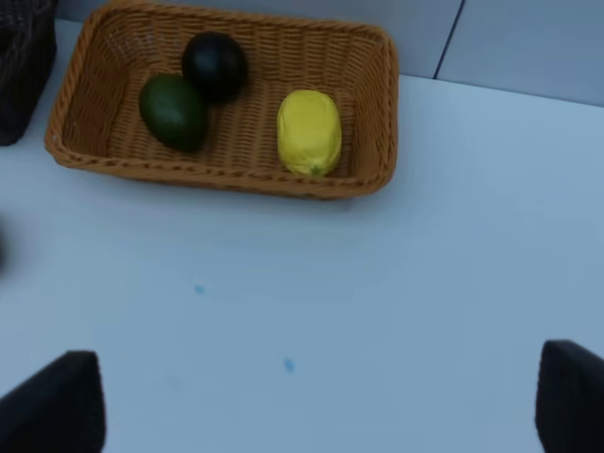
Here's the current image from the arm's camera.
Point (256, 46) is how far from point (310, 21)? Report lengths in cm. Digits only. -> 5.9
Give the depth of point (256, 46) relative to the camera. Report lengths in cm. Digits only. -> 57.1
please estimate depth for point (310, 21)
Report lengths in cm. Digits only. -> 55.9
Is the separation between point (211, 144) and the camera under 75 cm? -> yes
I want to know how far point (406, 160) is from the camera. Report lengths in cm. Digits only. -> 57.2
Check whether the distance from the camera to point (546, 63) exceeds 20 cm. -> yes
